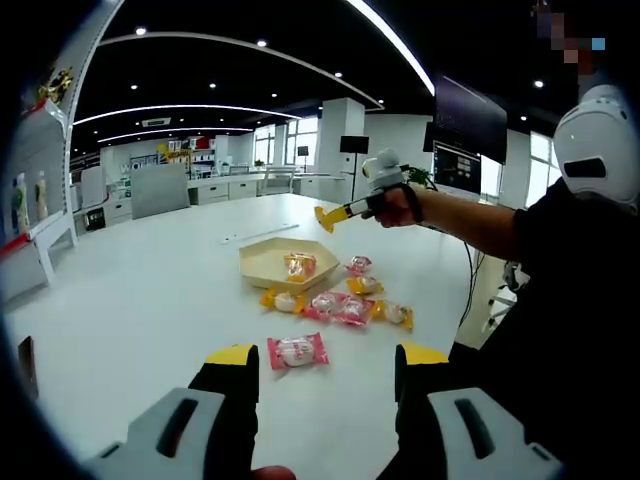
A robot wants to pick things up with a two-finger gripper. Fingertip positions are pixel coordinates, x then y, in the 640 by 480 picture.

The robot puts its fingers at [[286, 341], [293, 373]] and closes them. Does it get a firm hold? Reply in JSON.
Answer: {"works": true}

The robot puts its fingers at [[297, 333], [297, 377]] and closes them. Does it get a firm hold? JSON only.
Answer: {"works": true}

